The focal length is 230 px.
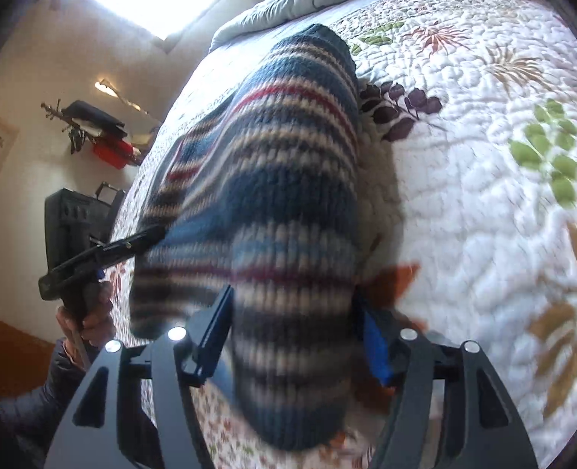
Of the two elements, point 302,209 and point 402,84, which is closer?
point 302,209

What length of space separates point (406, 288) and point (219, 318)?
0.307 feet

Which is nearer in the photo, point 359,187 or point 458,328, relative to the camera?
point 458,328

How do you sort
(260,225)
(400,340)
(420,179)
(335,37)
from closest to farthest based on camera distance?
1. (400,340)
2. (260,225)
3. (420,179)
4. (335,37)

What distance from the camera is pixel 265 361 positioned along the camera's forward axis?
0.081m

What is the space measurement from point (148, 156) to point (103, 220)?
1.412 meters

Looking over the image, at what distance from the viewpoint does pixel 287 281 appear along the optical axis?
3.31 inches

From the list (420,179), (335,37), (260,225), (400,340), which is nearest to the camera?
(400,340)

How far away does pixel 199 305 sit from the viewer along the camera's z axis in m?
0.163

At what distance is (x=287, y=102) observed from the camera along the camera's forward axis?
0.336 ft

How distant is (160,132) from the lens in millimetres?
966

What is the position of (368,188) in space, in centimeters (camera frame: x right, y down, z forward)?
(5.4, -3.1, 14.6)

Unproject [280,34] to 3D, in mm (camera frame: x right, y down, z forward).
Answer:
(-32, -656, 547)

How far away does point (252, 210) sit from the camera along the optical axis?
96 millimetres

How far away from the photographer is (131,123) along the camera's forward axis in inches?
82.75

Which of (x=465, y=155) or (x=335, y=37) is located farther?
(x=335, y=37)

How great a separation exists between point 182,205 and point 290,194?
0.148 m

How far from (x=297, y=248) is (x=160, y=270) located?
17.1cm

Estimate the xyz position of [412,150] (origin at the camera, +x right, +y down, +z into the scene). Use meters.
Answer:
(0.084, -0.057, 0.133)

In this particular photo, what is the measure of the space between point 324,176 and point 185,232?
135 mm

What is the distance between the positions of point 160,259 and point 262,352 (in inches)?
6.39

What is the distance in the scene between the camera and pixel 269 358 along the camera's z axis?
0.266ft

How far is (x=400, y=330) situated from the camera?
3.02 inches
